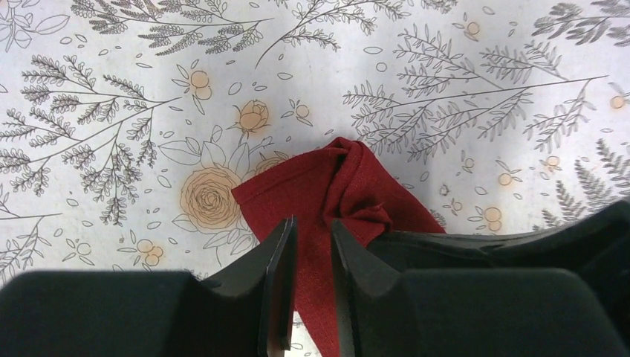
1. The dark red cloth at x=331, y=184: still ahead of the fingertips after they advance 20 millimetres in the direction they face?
Yes
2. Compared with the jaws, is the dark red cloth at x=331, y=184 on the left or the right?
Right
